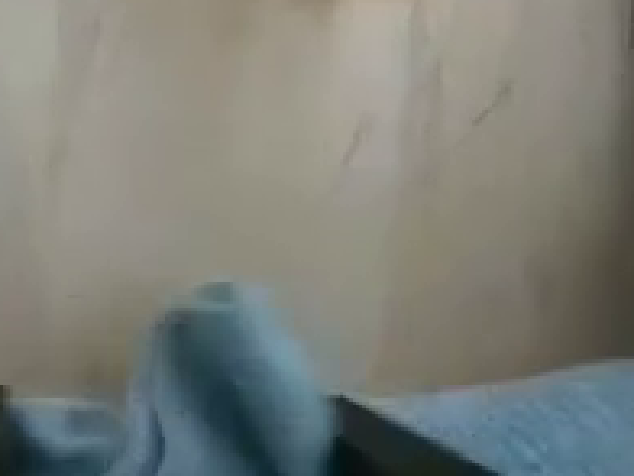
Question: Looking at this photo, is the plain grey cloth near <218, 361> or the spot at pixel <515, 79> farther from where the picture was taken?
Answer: the spot at pixel <515, 79>

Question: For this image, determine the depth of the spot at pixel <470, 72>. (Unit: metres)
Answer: It's 0.136 metres away.

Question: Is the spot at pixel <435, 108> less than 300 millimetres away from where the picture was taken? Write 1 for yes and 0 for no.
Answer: 1

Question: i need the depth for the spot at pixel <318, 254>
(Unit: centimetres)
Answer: Roughly 12.5 centimetres from the viewpoint.

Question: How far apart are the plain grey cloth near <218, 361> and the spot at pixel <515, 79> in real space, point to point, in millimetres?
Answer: They're about 55 millimetres apart.

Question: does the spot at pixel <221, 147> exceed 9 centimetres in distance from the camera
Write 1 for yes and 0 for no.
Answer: 1

